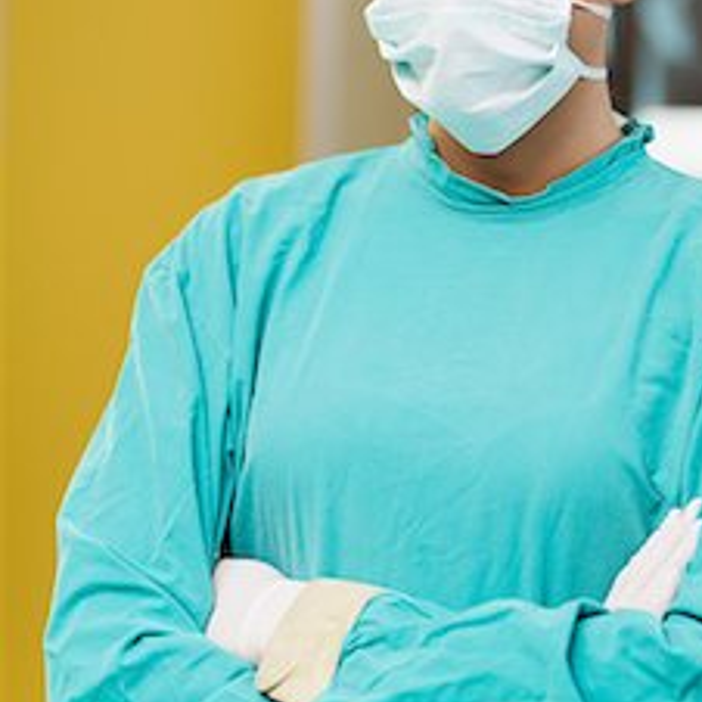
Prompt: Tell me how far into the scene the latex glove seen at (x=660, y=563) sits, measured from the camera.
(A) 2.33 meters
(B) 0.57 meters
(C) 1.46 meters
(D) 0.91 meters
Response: A

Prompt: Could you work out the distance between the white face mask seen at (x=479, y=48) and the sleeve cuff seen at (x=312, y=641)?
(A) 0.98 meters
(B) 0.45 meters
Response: B

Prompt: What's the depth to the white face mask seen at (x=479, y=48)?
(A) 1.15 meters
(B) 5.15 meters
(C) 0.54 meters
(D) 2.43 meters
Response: D

